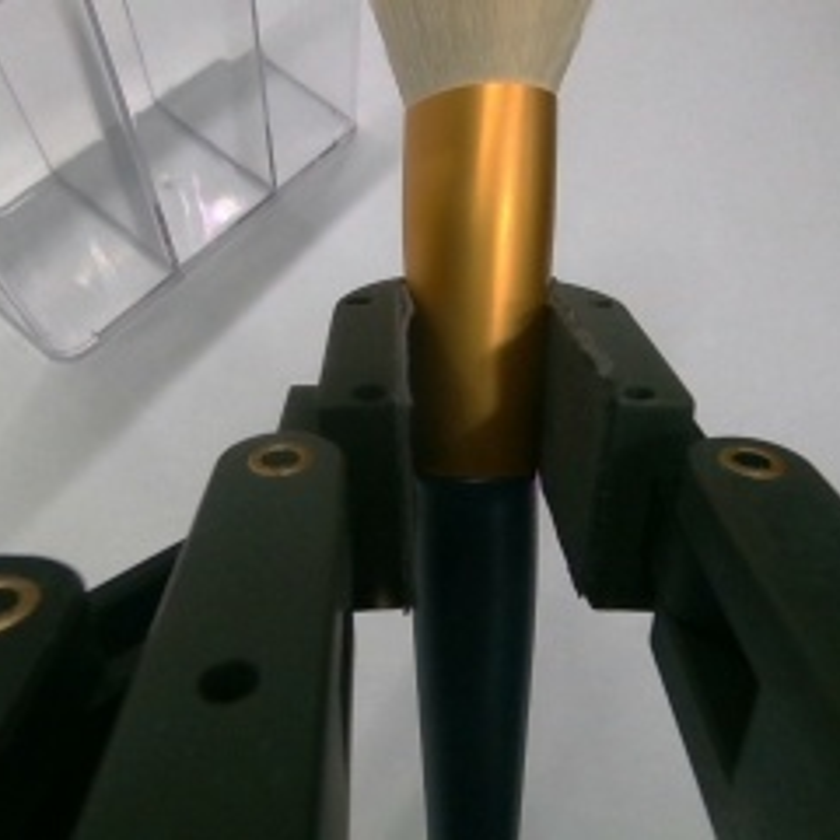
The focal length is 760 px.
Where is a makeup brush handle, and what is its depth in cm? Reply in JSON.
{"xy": [474, 558], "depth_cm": 10.9}
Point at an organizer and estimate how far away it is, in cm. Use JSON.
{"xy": [82, 131], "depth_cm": 16.4}
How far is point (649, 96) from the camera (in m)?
0.28
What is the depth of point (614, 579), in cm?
9.0
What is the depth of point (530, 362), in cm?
10.8
